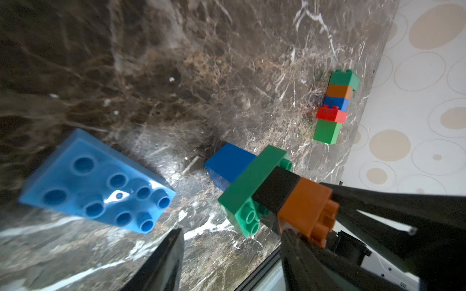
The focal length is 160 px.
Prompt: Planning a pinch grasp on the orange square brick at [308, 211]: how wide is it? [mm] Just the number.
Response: 31

